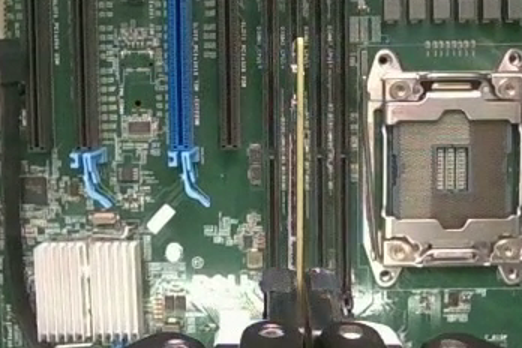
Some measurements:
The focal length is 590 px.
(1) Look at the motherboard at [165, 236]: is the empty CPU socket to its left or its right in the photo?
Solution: Right.
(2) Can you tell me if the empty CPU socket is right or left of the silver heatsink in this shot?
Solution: Right.
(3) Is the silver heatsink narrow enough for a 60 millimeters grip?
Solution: Yes.
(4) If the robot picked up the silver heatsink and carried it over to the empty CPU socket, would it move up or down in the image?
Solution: Up.
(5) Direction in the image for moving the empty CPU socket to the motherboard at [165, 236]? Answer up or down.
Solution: Down.
